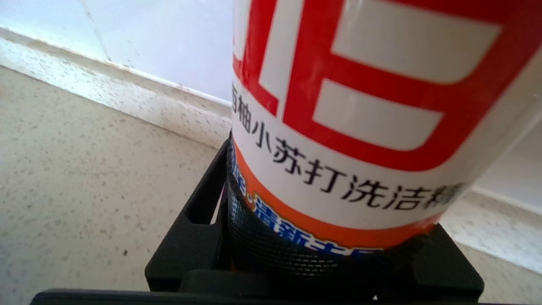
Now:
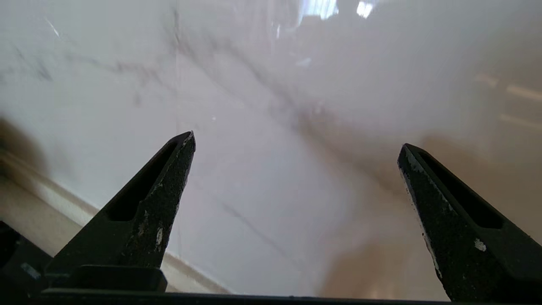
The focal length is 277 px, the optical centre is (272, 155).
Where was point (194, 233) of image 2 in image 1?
out of view
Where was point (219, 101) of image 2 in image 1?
out of view
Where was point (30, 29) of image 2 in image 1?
out of view
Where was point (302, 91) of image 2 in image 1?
out of view
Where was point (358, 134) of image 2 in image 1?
out of view
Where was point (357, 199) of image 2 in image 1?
out of view
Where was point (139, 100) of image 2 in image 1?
out of view
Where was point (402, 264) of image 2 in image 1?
out of view
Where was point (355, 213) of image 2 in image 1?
out of view
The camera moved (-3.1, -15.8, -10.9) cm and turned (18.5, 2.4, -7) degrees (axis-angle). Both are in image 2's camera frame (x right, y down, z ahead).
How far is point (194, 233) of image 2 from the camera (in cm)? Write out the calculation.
Same point in image 1: out of view, so can't triangulate
Depth by eye ≈ 32.3 cm
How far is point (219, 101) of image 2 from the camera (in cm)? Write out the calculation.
Same point in image 1: out of view, so can't triangulate
Depth by eye ≈ 22.0 cm
